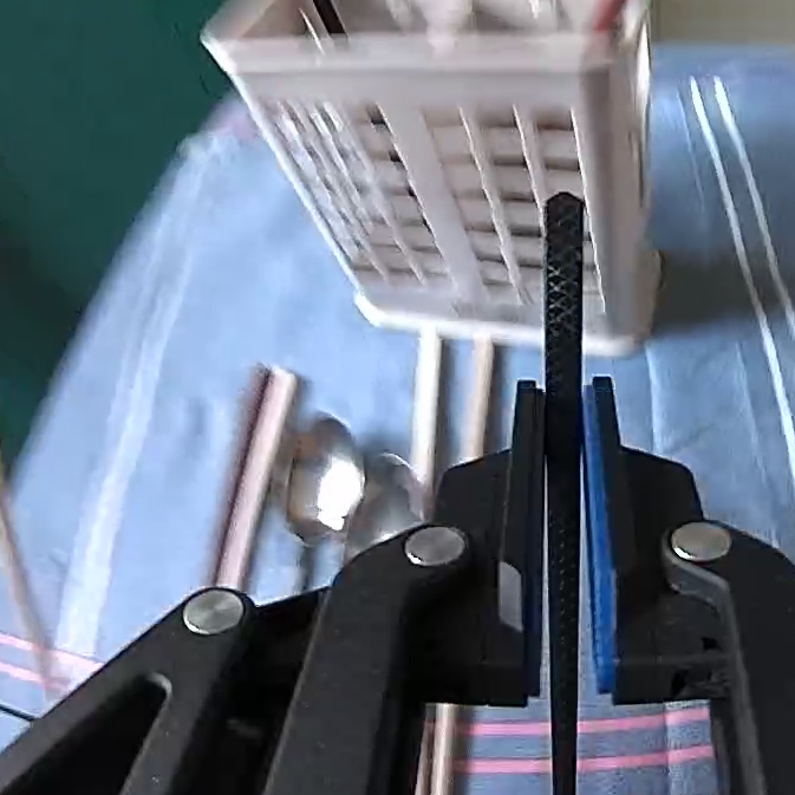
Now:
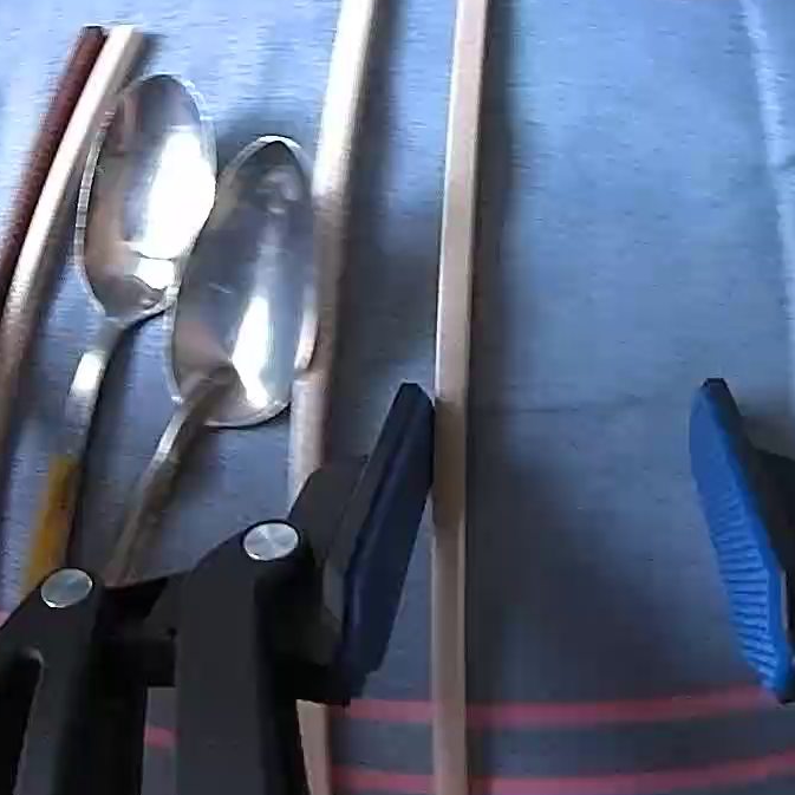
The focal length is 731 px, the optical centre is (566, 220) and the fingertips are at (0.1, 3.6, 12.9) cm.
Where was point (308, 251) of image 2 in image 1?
[416, 512]
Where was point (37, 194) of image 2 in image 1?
[241, 473]
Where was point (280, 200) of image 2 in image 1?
[400, 488]
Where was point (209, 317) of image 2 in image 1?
[361, 540]
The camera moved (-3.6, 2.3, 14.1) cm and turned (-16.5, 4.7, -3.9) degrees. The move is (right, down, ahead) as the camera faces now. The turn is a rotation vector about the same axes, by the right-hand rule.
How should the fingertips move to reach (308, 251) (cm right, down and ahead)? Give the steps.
Same point in image 1: (416, 512)
Lens distortion: too large to triangulate
Depth ≈ 12.9 cm
Right of the camera ≈ -4.8 cm
Down from the camera ≈ 0.6 cm
Offset = (right, down, depth) - fingertips = (-4.8, 0.6, 12.9) - (0.1, 3.6, 12.9) = (-4.9, -3.0, 0.0) cm
Is that point where the fingertips would close? no
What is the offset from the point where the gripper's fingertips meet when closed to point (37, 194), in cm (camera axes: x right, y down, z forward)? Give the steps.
Same point in image 1: (241, 473)
Lens distortion: too large to triangulate
Depth ≈ 14.8 cm
Right of the camera ≈ -13.3 cm
Down from the camera ≈ -0.7 cm
Offset = (right, down, depth) - fingertips = (-13.3, -0.7, 14.8) - (0.1, 3.6, 12.9) = (-13.4, -4.3, 1.9) cm
Is that point where the fingertips would close? no
